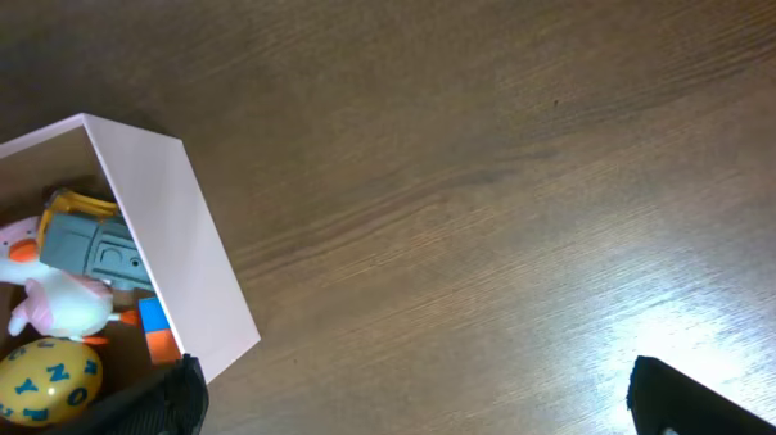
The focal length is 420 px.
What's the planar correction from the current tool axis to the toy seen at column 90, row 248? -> The gripper should go 8.6 inches left and 2.3 inches down.
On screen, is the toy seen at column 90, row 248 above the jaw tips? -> Yes.
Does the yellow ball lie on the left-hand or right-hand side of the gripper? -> Should be left.
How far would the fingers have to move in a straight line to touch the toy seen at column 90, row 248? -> My estimate: 11.4 inches.
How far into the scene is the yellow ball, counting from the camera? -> I'd say 12.0 inches.
